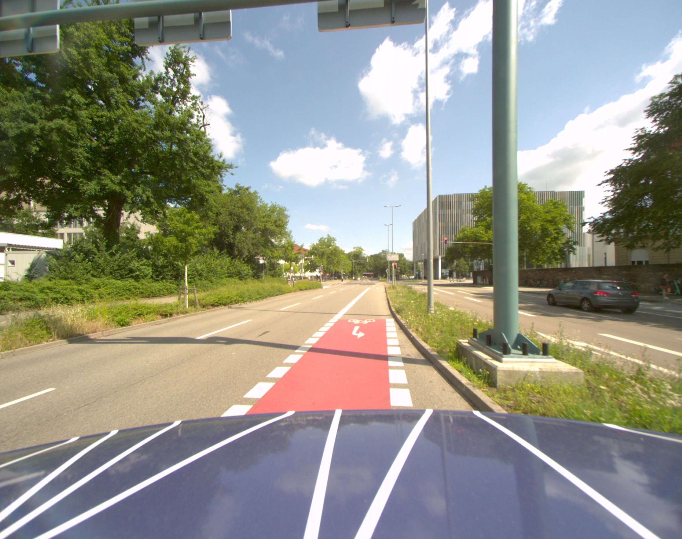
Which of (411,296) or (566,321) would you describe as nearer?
(566,321)

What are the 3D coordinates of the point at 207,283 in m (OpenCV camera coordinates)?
(-11.12, 1.15, 22.18)

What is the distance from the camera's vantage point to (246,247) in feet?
94.2

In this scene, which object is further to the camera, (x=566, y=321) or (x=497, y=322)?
(x=566, y=321)

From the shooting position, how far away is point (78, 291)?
12962mm

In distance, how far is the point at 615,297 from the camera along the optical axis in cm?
1124

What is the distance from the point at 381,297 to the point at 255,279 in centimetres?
1693

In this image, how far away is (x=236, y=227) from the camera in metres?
30.4

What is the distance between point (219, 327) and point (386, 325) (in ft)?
18.5

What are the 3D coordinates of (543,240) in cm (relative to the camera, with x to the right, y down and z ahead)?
(3063, -429, 4120)

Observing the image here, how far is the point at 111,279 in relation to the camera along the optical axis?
600 inches

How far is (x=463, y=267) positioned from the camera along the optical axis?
7212cm

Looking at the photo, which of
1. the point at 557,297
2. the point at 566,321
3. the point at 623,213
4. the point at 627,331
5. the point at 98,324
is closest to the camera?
the point at 98,324

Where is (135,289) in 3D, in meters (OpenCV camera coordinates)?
(-12.03, 1.19, 15.51)

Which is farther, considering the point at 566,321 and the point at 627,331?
the point at 566,321

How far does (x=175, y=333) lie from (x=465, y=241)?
41.4 metres

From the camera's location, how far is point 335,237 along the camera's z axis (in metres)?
73.2

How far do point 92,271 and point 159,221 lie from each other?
4.38m

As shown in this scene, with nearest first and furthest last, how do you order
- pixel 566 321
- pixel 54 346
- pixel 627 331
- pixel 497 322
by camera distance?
1. pixel 497 322
2. pixel 54 346
3. pixel 627 331
4. pixel 566 321

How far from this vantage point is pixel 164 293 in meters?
17.6

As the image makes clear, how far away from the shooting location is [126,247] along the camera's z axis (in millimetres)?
17894

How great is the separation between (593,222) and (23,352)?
32241 mm

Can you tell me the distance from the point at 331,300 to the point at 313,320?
8.18m
